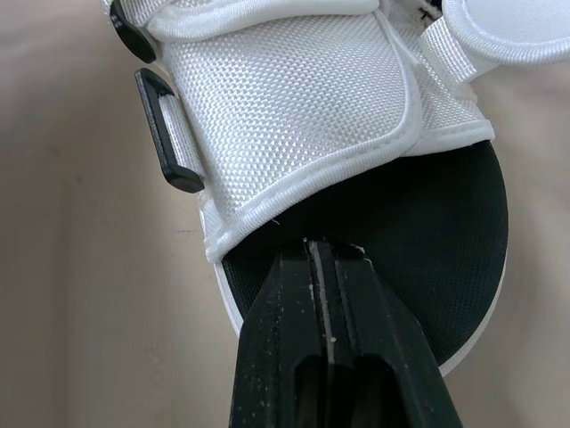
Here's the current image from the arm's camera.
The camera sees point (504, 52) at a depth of 9 centimetres.
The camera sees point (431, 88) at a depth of 11 centimetres.
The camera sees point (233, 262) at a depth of 9 centimetres.
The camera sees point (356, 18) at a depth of 10 centimetres.
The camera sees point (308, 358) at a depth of 5 centimetres.
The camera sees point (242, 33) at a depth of 9 centimetres.
